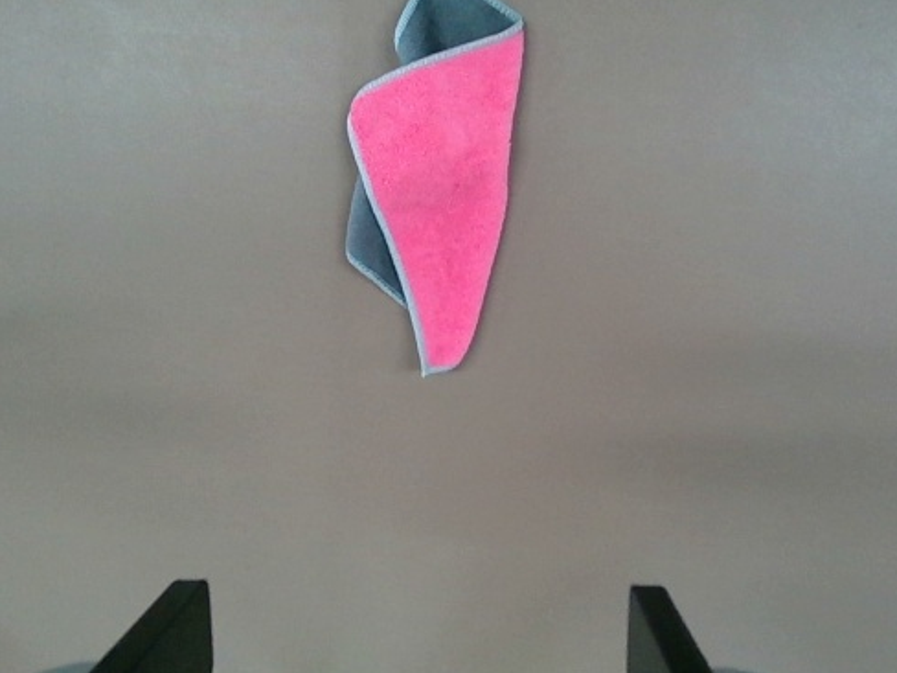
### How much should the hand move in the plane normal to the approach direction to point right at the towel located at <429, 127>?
left 19mm, up 175mm

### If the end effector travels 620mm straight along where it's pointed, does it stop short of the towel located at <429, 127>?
no

